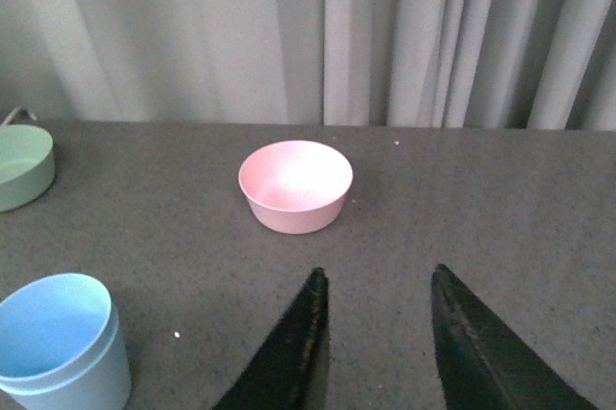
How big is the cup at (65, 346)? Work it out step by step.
Physical size ≈ 10.6 cm
Edge pixels: (5, 300), (128, 395)
Apparent size = √((128 − 5)² + (395 − 300)²) = 155 px
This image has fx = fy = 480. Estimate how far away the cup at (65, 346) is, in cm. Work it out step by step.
Distance = focal length × physical size / apparent size = 480 × 10.6 / 155 = 32.8 cm
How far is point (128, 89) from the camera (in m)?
0.64
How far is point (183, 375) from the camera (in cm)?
37.0
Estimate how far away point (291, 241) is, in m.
0.49
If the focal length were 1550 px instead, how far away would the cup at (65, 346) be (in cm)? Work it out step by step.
Distance = focal length × physical size / apparent size = 1550 × 10.6 / 155 = 106.0 cm
